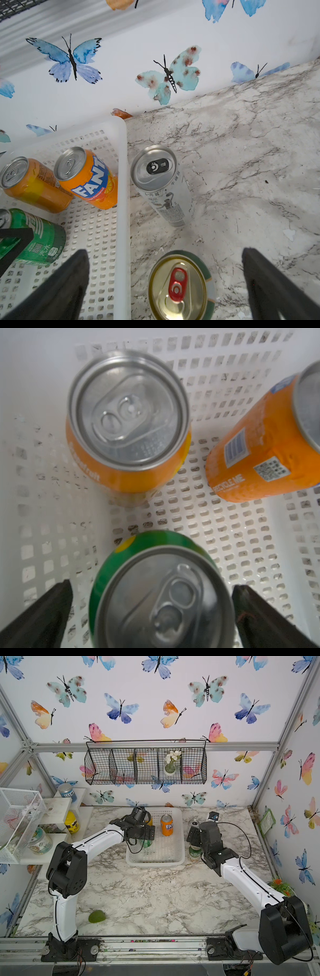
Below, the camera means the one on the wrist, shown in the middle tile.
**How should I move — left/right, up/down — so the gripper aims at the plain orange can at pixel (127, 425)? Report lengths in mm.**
Roughly 10 mm to the left and 77 mm up.

